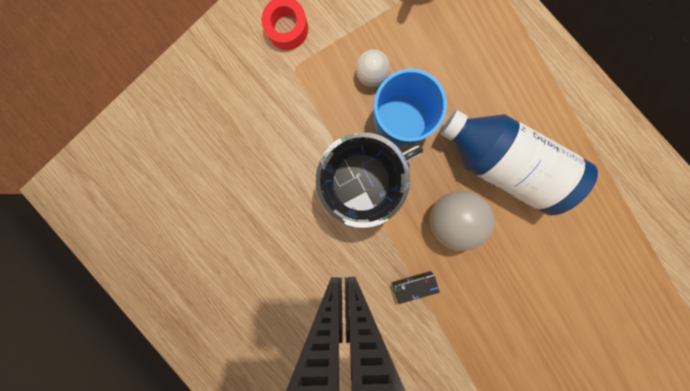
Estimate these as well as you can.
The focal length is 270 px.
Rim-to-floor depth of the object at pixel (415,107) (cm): 5.7 centimetres
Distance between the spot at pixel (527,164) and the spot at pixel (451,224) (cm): 9.3 centimetres
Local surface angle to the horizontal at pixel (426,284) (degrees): 0 degrees
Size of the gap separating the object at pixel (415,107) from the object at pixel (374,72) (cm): 1.2 centimetres
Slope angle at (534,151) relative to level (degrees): 6 degrees
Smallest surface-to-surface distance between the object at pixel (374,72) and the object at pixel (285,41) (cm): 7.6 centimetres
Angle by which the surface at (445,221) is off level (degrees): 47 degrees
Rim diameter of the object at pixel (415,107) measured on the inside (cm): 6.7 centimetres
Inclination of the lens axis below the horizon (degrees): 87 degrees
